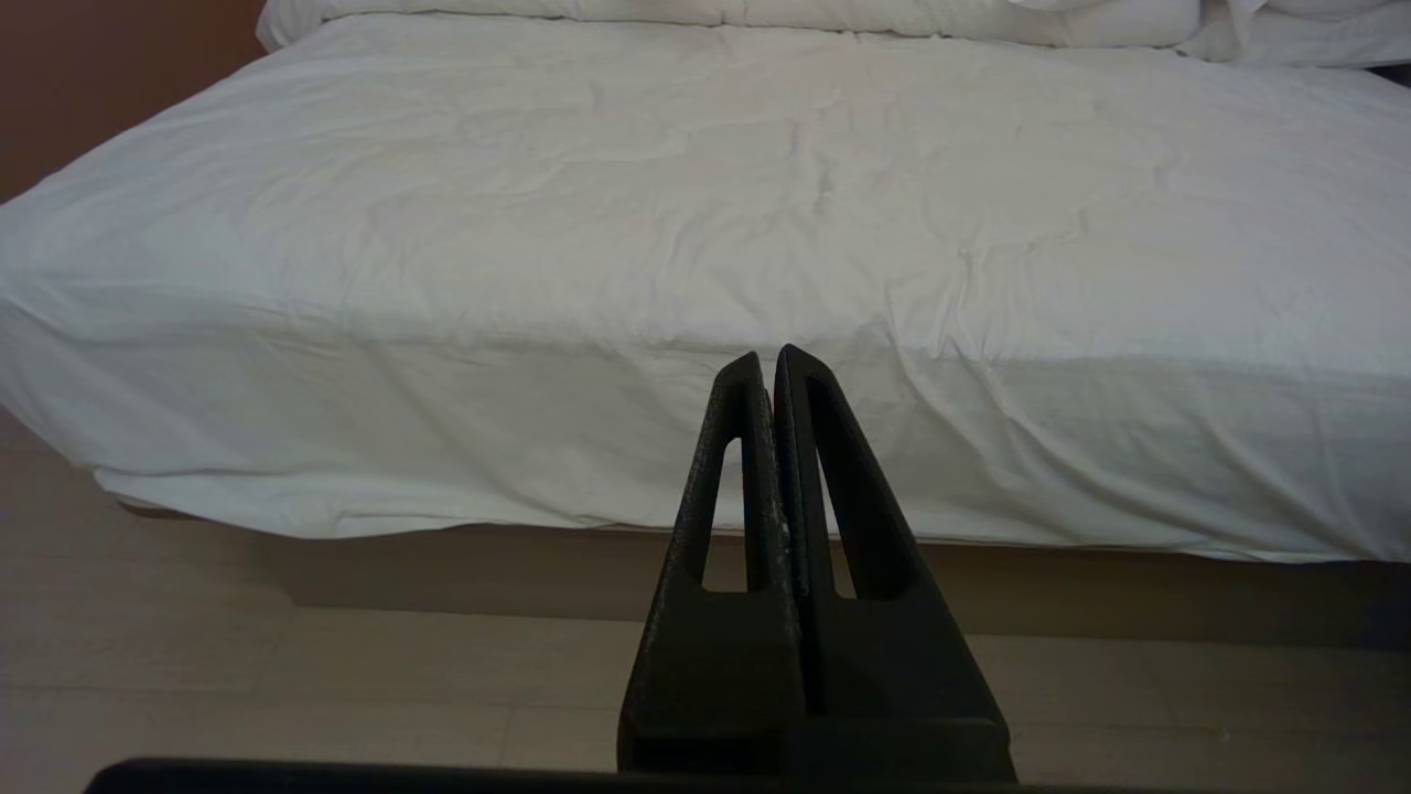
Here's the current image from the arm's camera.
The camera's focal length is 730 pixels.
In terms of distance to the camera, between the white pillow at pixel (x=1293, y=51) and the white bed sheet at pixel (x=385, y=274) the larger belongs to the white pillow.
